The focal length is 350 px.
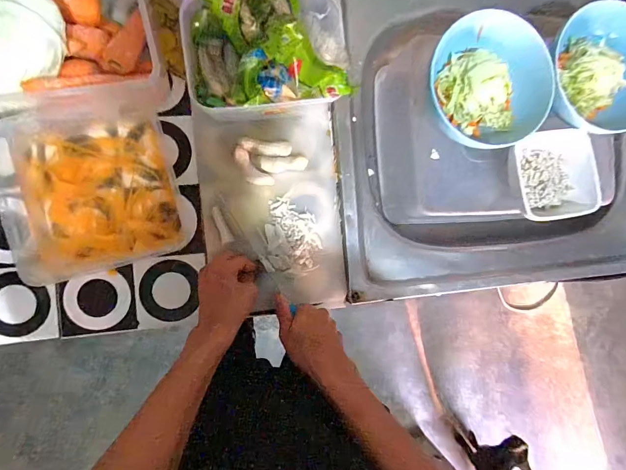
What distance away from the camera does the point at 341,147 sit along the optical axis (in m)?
0.514

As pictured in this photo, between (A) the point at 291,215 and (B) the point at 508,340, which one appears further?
(B) the point at 508,340

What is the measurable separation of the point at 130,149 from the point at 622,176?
0.772 m

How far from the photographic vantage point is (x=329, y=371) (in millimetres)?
404

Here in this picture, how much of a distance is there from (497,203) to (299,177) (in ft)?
0.961

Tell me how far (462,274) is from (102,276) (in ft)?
1.728

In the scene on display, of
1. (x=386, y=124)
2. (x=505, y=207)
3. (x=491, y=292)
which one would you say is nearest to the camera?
(x=505, y=207)

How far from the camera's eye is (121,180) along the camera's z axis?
1.542ft

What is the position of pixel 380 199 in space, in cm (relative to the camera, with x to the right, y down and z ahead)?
(12.1, -6.4, 62.2)

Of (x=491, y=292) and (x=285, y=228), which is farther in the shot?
(x=491, y=292)

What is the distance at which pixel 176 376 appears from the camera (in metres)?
0.367

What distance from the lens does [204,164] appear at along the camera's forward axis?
0.503 metres

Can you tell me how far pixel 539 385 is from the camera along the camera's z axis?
1475 mm

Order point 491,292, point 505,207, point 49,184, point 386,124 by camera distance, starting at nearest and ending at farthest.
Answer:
point 49,184
point 505,207
point 386,124
point 491,292

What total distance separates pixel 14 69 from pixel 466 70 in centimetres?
53.3

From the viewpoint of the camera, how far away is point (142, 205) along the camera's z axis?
472 mm

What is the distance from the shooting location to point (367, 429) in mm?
368

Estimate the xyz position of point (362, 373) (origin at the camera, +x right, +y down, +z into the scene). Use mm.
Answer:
(189, 533, 1334)

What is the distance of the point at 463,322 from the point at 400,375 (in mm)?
332

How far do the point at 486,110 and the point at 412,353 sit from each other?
3.759ft

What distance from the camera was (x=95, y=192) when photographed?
465mm

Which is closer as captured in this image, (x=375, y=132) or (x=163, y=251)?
(x=163, y=251)

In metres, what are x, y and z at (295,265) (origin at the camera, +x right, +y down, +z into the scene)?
(-0.025, 0.045, 0.509)
